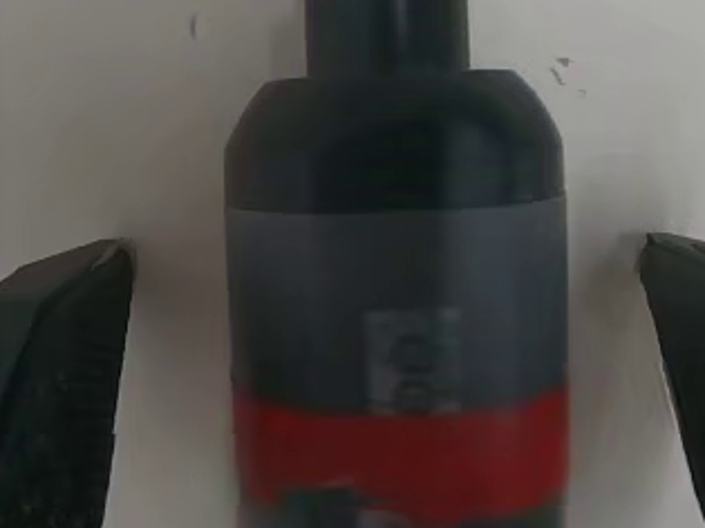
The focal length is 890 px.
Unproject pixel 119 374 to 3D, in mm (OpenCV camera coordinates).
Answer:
(-25, 12, 94)

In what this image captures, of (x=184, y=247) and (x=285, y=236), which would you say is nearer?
(x=285, y=236)

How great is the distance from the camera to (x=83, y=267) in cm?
8.8

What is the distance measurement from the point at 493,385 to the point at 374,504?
0.048ft

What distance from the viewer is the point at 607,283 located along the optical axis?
0.348 feet

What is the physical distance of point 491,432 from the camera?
0.265ft

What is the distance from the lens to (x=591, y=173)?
10.5cm

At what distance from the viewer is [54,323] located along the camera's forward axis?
7.9 cm

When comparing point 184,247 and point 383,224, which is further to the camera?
point 184,247

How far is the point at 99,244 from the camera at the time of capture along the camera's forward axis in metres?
0.098

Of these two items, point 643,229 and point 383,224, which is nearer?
point 383,224

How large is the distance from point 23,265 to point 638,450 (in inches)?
2.87

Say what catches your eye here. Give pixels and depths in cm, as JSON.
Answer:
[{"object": "electric screwdriver", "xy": [399, 385], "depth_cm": 7.8}]

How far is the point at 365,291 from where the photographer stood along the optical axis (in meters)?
0.078

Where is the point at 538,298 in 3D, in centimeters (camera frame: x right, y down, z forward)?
(1.7, 0.3, 8.3)

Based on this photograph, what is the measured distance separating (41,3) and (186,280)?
3.6cm

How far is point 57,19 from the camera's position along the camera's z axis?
0.098 meters

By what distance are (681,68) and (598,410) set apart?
4.2 centimetres
